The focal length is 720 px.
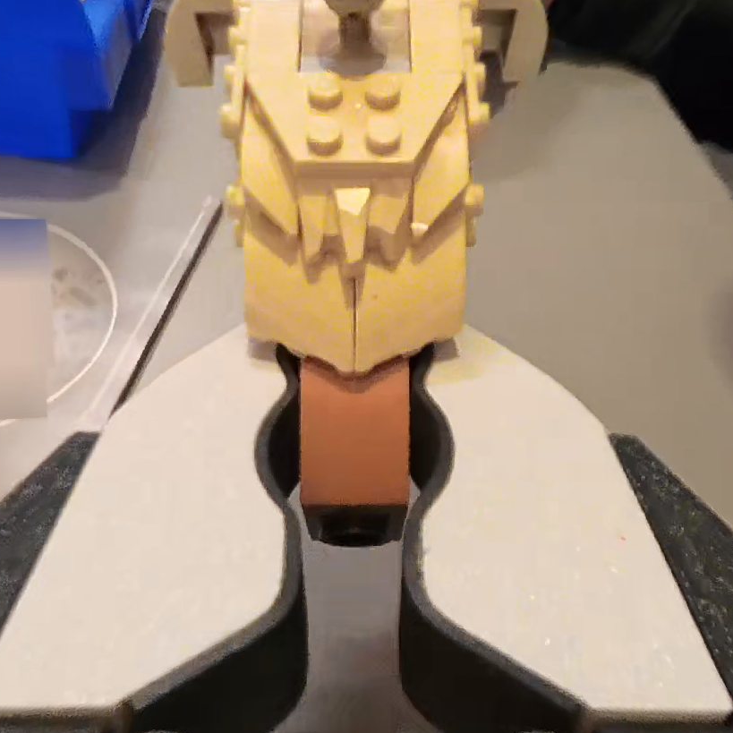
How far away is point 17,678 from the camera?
6.4 cm

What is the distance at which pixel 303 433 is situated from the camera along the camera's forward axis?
4.17 inches

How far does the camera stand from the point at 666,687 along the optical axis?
6.4 cm

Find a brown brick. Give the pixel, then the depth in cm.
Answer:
[351, 443], 10.6 cm

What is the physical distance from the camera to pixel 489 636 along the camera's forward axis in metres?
0.068

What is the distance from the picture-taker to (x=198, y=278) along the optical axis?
0.871ft

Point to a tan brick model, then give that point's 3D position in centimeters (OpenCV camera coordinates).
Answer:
[355, 164], at (-0.2, -2.7, 9.7)
